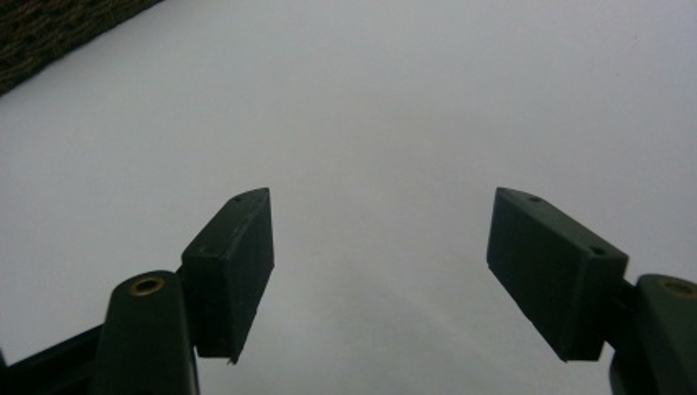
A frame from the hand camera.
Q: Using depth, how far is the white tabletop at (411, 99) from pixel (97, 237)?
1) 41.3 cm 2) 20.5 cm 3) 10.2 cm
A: 2
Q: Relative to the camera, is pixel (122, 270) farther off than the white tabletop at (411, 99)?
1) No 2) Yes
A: 1
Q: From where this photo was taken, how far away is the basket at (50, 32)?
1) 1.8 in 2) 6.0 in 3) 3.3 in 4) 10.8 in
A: 4
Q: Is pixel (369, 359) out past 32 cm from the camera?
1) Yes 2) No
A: 2
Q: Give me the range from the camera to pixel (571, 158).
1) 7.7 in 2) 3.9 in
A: 1
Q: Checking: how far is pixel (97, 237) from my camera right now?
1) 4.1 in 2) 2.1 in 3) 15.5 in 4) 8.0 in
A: 4
